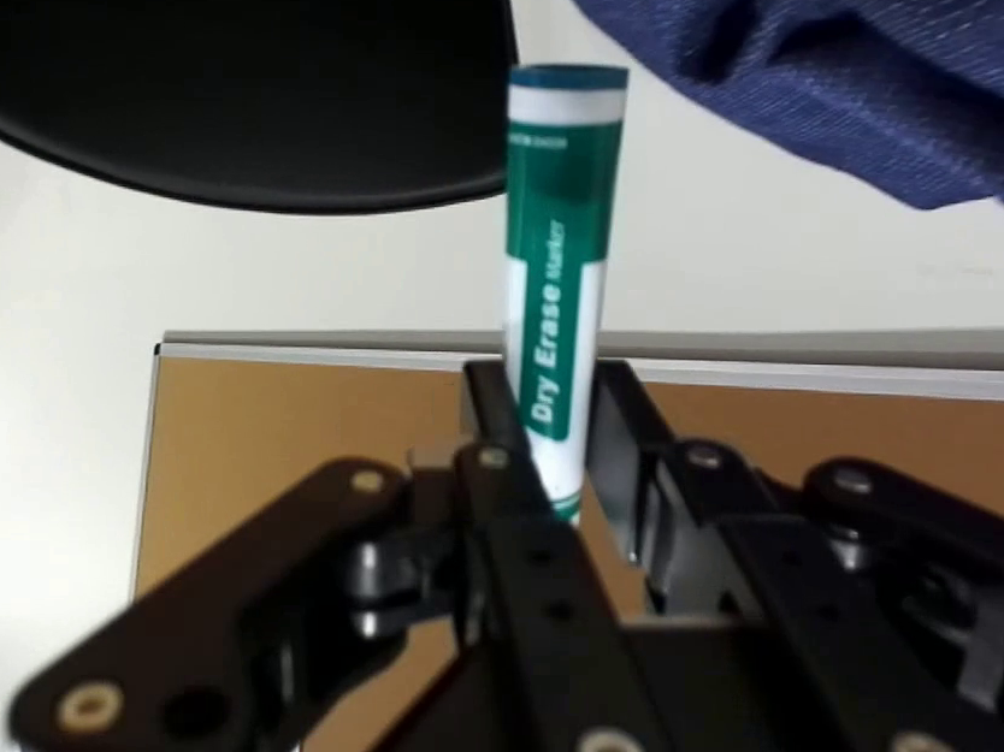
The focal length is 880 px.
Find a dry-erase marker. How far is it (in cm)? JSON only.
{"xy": [561, 236], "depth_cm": 14.2}
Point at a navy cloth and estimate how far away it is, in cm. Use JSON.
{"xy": [895, 43], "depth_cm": 29.2}
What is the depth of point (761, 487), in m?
0.121
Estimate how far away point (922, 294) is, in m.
0.621
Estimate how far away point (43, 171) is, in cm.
168.5
